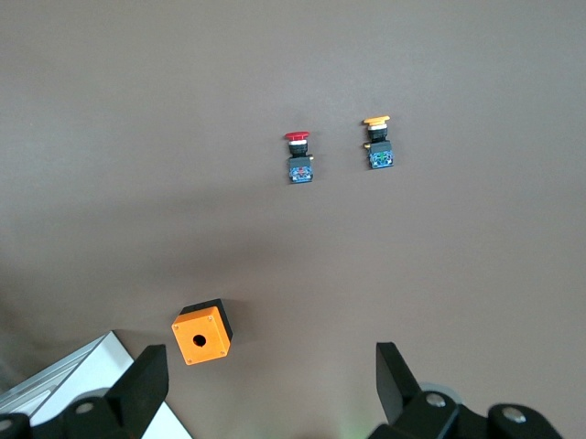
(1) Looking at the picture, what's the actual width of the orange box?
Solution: 3.4 in.
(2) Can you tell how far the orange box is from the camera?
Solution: 22.6 in.
